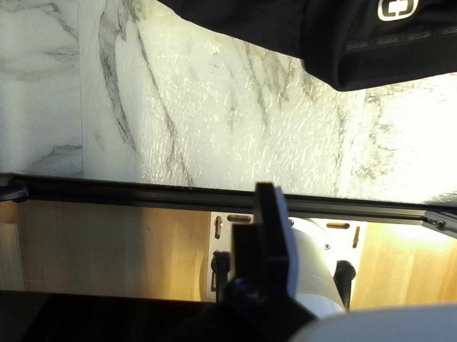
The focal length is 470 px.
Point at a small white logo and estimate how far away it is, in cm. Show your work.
Position in the image: (398, 3)
Edges: (378, 8), (418, 3)
Size in pixels = √((418 - 378)² + (8 - 3)²) = 40 px
Real size ≈ 3.9 cm
Depth = focal length · real size / size in pixels = 470 · 3.9 / 40 = 45.8 cm
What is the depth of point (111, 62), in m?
0.50
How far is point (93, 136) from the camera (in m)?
0.53
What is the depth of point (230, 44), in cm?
49.2
